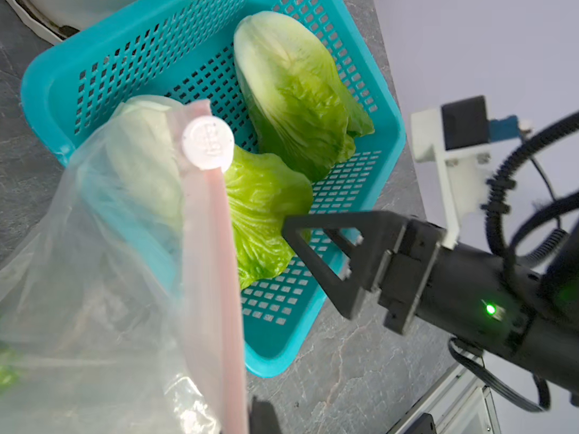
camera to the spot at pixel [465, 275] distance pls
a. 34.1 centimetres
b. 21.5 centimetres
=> b. 21.5 centimetres
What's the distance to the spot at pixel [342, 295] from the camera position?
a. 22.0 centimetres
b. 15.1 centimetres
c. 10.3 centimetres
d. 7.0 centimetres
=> a. 22.0 centimetres
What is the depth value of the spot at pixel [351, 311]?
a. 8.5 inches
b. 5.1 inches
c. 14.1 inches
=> a. 8.5 inches
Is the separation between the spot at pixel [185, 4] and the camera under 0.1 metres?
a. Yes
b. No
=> b. No
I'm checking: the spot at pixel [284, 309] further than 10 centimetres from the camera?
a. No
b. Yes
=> b. Yes
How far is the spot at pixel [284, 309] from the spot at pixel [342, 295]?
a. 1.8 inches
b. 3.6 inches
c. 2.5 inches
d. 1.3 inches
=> b. 3.6 inches
